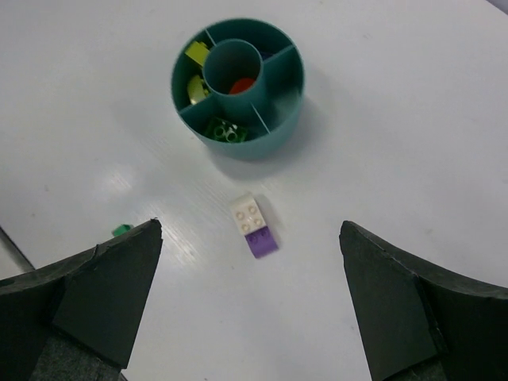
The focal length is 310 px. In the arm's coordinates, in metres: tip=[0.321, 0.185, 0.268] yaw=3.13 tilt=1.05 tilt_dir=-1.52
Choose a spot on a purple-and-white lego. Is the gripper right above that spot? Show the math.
Purple-and-white lego: pixel (254, 225)
Spot straight below the gripper: (277, 237)
Gap right in the image ≈ -0.026 m
Gap up in the image ≈ 0.013 m
Image right, in the arm's axes = (cos(yaw), sin(yaw)) = (cos(3.13), sin(3.13)) = (-1.000, 0.012)
Image up, in the arm's axes = (-sin(yaw), cos(yaw)) = (-0.012, -1.000)
Move = gap right × image right + gap up × image up = -0.026 × (-1.000, 0.012) + 0.013 × (-0.012, -1.000) = (0.026, -0.013) m
Goal = tip + move = (0.321, 0.185) + (0.026, -0.013) = (0.347, 0.172) m
Length of the move = √(0.026² + (-0.013)²) = 0.029 m
Lined up (within 0.02 m)? 0.029 ≥ 0.02, so no
